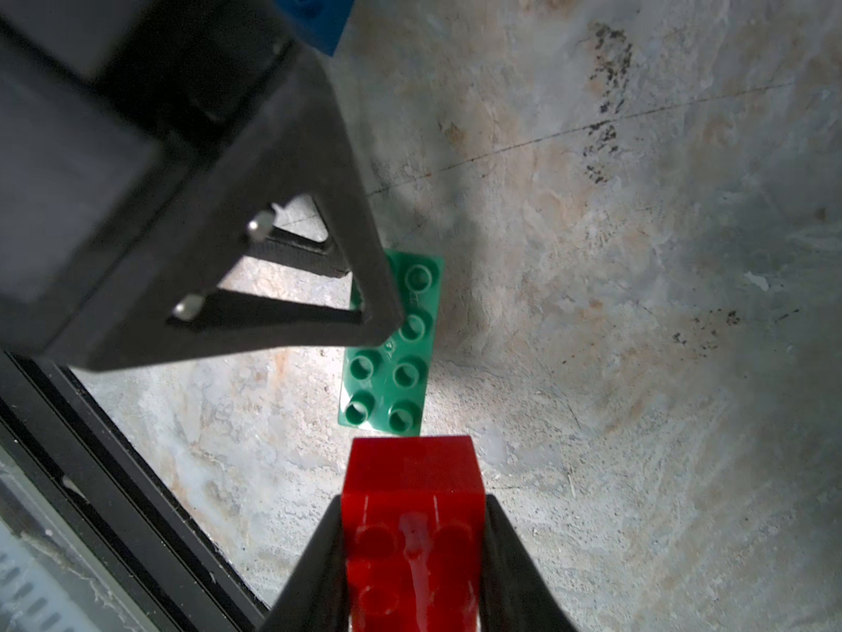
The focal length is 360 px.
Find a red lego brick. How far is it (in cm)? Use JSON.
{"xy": [411, 503], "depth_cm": 7.6}
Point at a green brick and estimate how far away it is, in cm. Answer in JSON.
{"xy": [383, 387], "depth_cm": 13.0}
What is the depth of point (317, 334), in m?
0.100
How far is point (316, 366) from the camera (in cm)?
17.3
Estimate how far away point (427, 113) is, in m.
0.152
